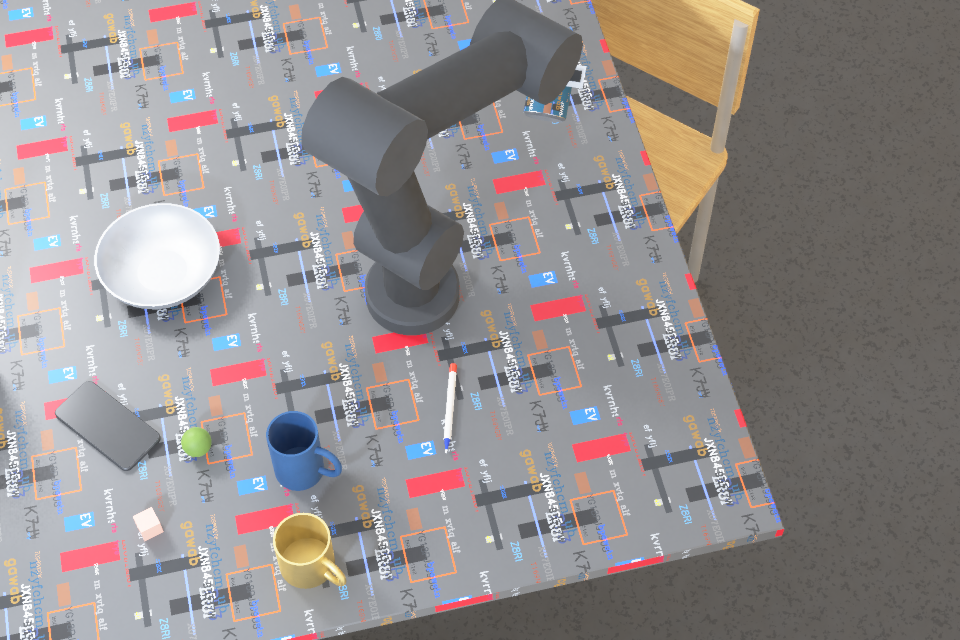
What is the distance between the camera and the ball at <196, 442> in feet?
7.5
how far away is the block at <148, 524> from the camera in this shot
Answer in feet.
7.3
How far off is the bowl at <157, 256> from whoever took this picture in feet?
8.2
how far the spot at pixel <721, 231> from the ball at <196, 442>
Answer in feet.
5.5
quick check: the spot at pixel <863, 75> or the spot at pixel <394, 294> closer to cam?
spot at pixel <394, 294>
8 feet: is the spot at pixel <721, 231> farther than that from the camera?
Yes.
